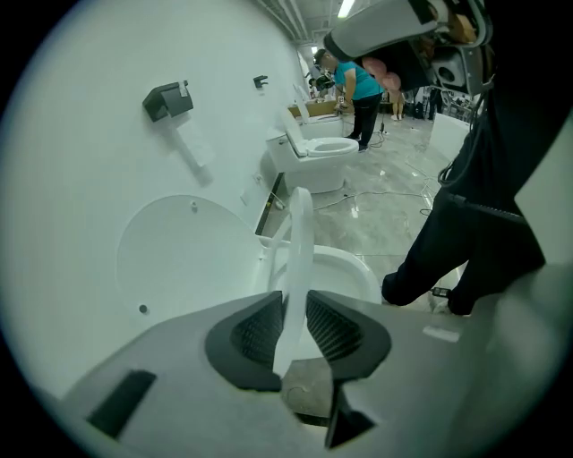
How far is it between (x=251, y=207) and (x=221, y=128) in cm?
58.3

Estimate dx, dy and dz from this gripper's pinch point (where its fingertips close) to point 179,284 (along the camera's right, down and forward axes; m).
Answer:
(-0.243, 0.068, 0.119)

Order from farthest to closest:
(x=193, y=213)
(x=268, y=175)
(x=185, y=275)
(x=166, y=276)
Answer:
(x=268, y=175) → (x=193, y=213) → (x=185, y=275) → (x=166, y=276)

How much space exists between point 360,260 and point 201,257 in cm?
49.5

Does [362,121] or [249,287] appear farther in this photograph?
[362,121]

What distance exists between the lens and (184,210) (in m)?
0.267

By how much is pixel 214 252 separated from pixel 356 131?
227.8 centimetres

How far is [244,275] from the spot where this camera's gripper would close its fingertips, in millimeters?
358

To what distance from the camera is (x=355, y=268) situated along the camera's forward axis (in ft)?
1.466

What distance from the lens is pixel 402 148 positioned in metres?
1.402

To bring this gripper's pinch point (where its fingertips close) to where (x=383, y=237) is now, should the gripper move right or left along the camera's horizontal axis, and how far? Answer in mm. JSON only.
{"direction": "right", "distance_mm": 661}

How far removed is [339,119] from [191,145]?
173.4 centimetres

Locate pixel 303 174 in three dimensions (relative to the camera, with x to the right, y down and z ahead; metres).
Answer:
(0.126, -0.469, 1.154)

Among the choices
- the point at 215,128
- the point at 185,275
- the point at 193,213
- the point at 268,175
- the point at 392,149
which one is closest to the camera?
the point at 185,275

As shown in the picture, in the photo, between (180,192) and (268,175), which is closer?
(180,192)

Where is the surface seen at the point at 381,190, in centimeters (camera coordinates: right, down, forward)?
(84.8, -33.7, 108.5)

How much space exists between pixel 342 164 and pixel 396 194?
0.583m

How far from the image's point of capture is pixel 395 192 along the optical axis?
103.5 centimetres

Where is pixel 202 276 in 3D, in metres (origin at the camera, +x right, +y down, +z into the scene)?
(-0.211, 0.121, 0.285)

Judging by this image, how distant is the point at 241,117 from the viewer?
0.796 meters

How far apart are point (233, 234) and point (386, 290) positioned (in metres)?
0.842

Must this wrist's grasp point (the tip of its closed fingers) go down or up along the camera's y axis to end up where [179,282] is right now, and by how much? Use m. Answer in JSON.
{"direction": "down", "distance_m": 0.064}

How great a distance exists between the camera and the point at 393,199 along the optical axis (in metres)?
1.004

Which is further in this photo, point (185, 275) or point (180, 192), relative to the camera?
point (180, 192)

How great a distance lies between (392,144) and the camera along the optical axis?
1.504 meters

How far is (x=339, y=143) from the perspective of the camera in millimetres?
965

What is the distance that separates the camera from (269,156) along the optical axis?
49.57 inches
